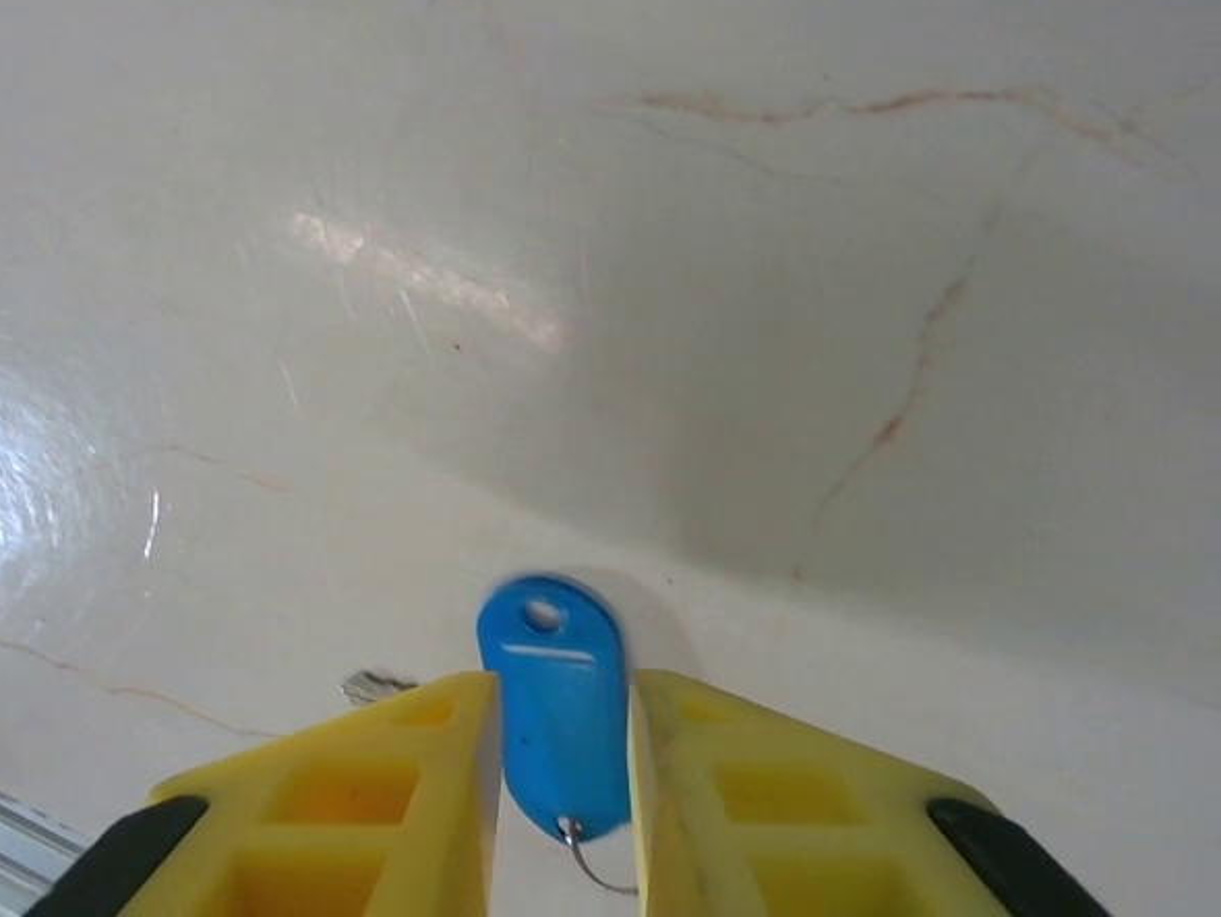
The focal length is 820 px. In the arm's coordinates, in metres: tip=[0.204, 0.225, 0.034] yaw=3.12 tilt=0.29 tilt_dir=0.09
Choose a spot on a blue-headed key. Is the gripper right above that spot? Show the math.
Blue-headed key: pixel (555, 700)
Spot straight below the gripper: (612, 588)
Gap right in the image ~ -0.008 m
Gap up in the image ~ -0.020 m
Image right, in the arm's axes = (cos(yaw), sin(yaw)) = (cos(3.12), sin(3.12)) = (-1.000, 0.022)
Image up, in the arm's axes = (-sin(yaw), cos(yaw)) = (-0.022, -1.000)
Move = gap right * image right + gap up * image up = -0.008 * (-1.000, 0.022) + (-0.020) * (-0.022, -1.000) = (0.008, 0.020) m
Goal = tip + move = (0.204, 0.225) + (0.008, 0.020) = (0.212, 0.245) m
Distance to move = sqrt(0.008**2 + 0.020**2) = 0.022 m
Lined up (within 0.02 m)? 0.022 >= 0.02, so no
